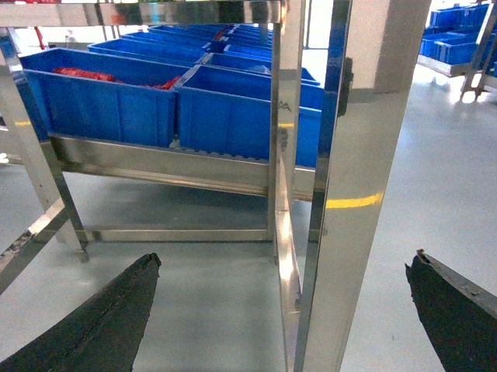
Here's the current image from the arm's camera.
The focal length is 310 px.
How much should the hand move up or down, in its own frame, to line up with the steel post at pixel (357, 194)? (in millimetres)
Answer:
down by 32 millimetres
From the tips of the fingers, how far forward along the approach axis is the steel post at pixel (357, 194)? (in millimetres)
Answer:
100 millimetres
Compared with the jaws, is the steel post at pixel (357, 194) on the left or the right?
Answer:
right
